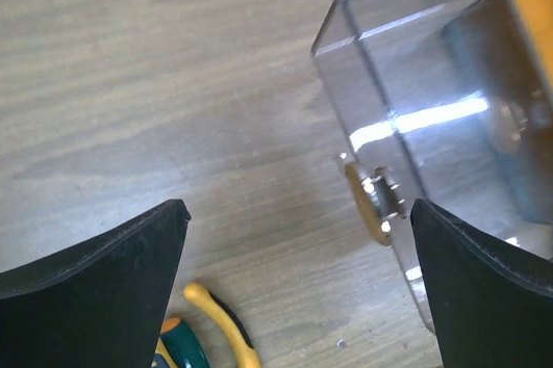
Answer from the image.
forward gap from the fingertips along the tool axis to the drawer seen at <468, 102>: 0.15 m
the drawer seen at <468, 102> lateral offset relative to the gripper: 0.12 m right
